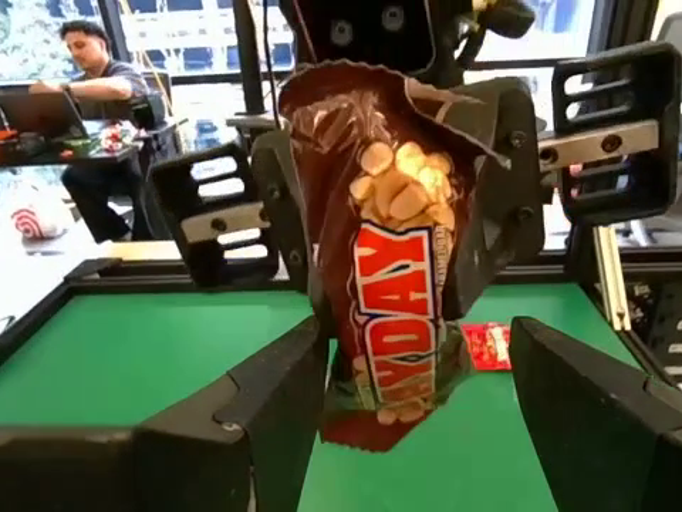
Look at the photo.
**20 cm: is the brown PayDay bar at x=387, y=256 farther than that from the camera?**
No

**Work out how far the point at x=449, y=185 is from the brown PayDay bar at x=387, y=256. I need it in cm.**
Approximately 2.2 cm

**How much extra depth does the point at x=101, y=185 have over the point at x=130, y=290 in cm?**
Approximately 165.9 cm

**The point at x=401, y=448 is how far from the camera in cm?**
Approximately 39.8 cm

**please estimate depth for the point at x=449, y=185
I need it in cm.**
Approximately 10.5 cm

